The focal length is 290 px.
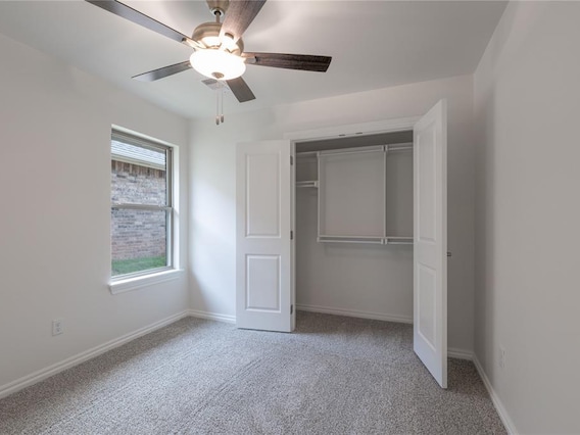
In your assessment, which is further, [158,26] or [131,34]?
[131,34]

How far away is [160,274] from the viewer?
3.33 metres

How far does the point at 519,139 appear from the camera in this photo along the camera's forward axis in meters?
1.61

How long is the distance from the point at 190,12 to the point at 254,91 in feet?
3.89

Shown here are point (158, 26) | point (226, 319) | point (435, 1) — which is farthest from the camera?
point (226, 319)

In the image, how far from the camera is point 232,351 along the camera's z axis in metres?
2.71

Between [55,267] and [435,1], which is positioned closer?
[435,1]

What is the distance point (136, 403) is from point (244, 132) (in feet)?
9.24

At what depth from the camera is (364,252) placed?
3718 millimetres

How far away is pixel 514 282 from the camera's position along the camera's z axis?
1698 millimetres

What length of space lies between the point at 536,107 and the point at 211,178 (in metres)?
3.09

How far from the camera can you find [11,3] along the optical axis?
170 centimetres

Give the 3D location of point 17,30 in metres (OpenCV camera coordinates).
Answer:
(-1.86, -1.28, 1.94)

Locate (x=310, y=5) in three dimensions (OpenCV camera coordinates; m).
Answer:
(0.12, -1.27, 1.75)

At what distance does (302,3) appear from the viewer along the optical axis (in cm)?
173

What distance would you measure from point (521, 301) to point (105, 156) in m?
3.35

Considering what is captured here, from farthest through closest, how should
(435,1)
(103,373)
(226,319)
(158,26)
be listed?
1. (226,319)
2. (103,373)
3. (435,1)
4. (158,26)

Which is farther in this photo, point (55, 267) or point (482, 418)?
point (55, 267)

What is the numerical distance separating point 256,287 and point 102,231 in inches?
64.5

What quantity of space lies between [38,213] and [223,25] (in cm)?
201

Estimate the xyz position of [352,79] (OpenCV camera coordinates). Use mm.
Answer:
(575, -1276, 2720)

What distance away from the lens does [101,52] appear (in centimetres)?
222

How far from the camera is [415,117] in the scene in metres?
2.78
